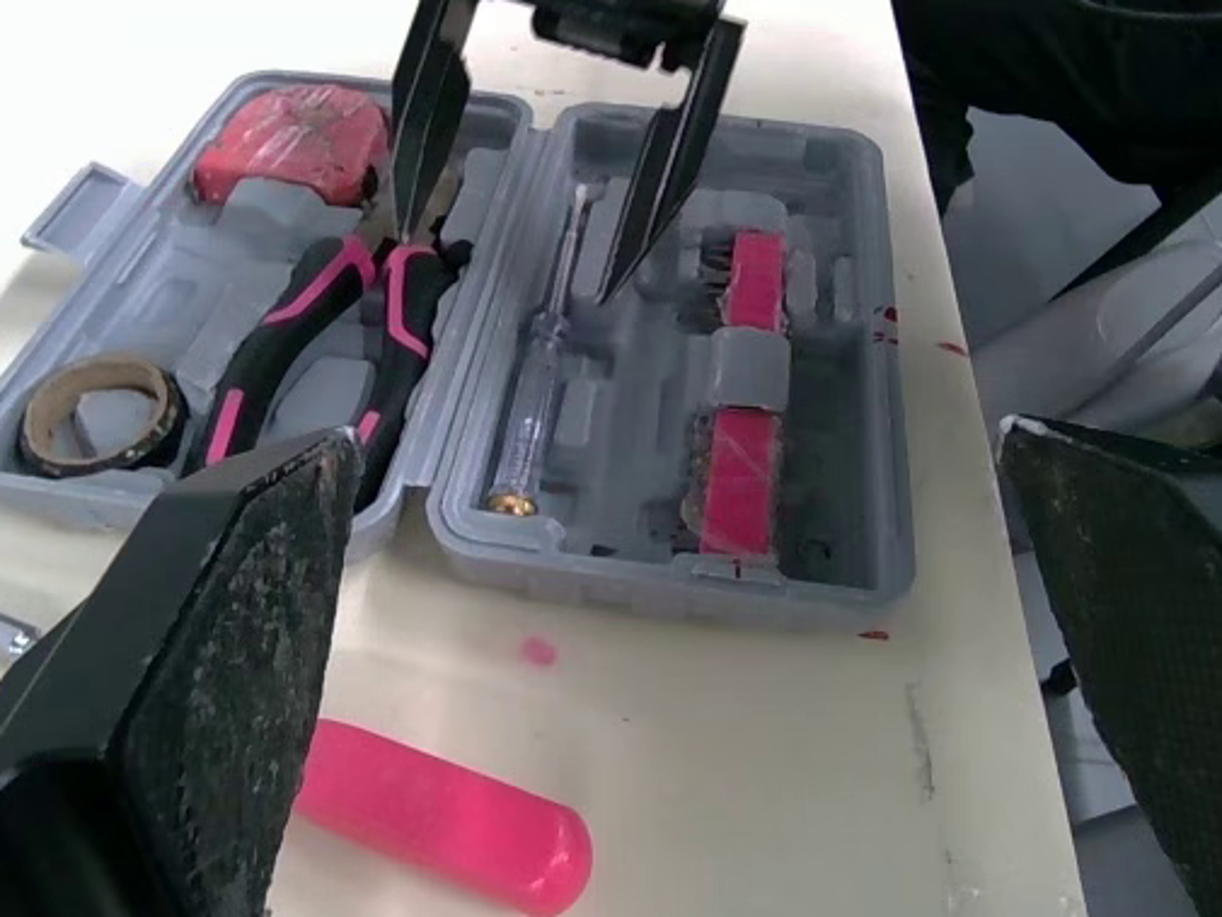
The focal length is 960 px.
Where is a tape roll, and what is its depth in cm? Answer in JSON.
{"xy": [117, 371], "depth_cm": 25.6}
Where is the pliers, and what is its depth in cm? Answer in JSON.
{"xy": [337, 269], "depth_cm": 28.1}
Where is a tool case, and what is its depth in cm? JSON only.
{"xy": [182, 274], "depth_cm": 29.3}
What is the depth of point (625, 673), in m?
0.212
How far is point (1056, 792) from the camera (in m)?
0.200
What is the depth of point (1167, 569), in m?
0.074
